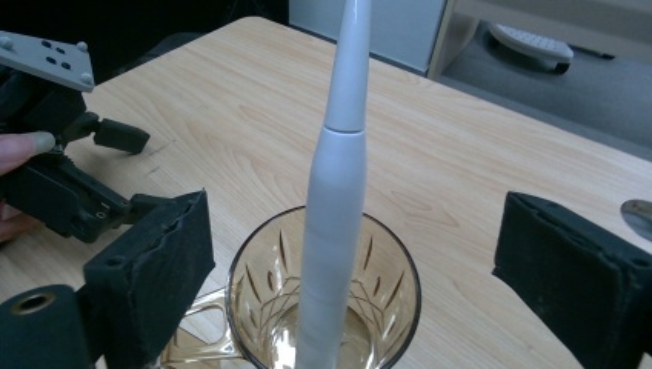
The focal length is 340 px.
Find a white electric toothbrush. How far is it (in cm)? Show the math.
Pixel: (339, 171)
Edges: (309, 181), (364, 188)
Apparent size = sqrt((364 - 309)^2 + (188 - 181)^2) = 55 px
Physical size ≈ 2.2 cm
Depth = focal length * physical size / apparent size = 340 * 2.2 / 55 = 13.6 cm
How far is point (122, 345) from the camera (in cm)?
6.1
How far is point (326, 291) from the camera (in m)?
0.15
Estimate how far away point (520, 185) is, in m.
0.30
